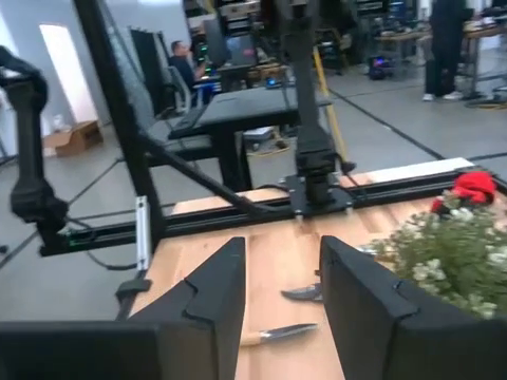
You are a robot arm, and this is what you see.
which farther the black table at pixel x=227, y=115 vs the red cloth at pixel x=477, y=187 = The black table.
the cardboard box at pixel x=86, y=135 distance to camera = 5584 mm.
